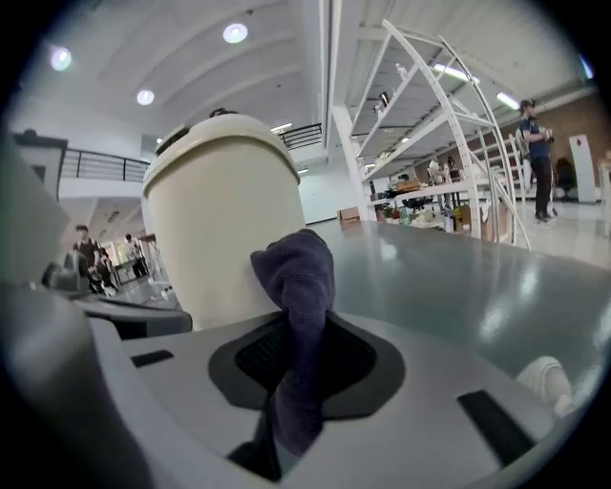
### how far the point at [341, 173] from the point at [319, 220]
Measure in m. Roughly is fine.
2.2 meters

### I'm wondering how far the point at [354, 139] is from the dark cloth at [298, 277]. Measure in m. Roughly is fine.
2.9 meters

